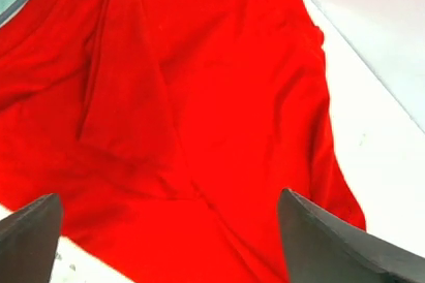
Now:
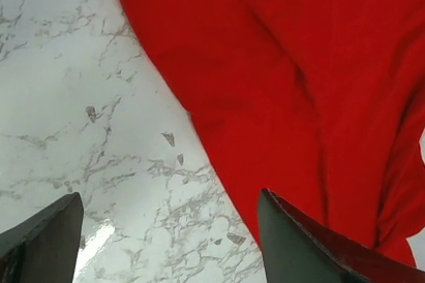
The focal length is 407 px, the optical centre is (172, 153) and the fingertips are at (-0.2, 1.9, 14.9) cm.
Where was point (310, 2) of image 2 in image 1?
[147, 117]
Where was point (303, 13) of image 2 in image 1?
[143, 128]
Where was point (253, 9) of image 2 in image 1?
[91, 145]
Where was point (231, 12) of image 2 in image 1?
[72, 154]
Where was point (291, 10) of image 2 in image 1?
[129, 131]
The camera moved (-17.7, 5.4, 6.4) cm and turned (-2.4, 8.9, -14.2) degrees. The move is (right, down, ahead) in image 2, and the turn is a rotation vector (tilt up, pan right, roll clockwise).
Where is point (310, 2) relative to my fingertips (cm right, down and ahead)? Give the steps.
Match in image 1: (147, 117)
Lens distortion: small
Without the rotation = (147, 117) rotated by (2.4, -8.9, 14.2) degrees = (95, 86)
Disparity in x = 95 - 310 = -215 px
Pixels from centre = 95 - 172 = -77 px
Depth = (focal length · move right - pixels from centre · move ahead) / disparity = (407 · (-17.7) - (-77) · 6.4) / (-215) = (-7203.9 - (-492.8)) / (-215) = -6711.1 / (-215) = 31.2 cm
Right of the camera ≈ 10.7 cm
Down from the camera ≈ -11.7 cm
From the fingertips = (right, down, depth) - fingertips = (10.7, -11.7, 31.2) - (-0.2, 1.9, 14.9) = (10.9, -13.6, 16.3) cm
If I closed now, would that point be between the fingertips? no
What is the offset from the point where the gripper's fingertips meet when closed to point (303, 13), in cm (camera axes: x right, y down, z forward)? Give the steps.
Match in image 1: (143, 128)
Lens distortion: small
Without the rotation = (143, 128) rotated by (2.4, -8.9, 14.2) degrees = (88, 96)
Disparity in x = 88 - 303 = -215 px
Pixels from centre = 88 - 172 = -84 px
Depth = (focal length · move right - pixels from centre · move ahead) / disparity = (407 · (-17.7) - (-84) · 6.4) / (-215) = (-7203.9 - (-537.6)) / (-215) = -6666.3 / (-215) = 31.0 cm
Right of the camera = (x - centre x) · depth / focal length = (303 - 172) · 31.0 / 407 = 10.0 cm
Down from the camera = (y - centre y) · depth / focal length = (13 - 153) · 31.0 / 407 = -10.7 cm
From the fingertips = (right, down, depth) - fingertips = (10.0, -10.7, 31.0) - (-0.2, 1.9, 14.9) = (10.2, -12.6, 16.1) cm
If I closed now, would that point be between the fingertips? no
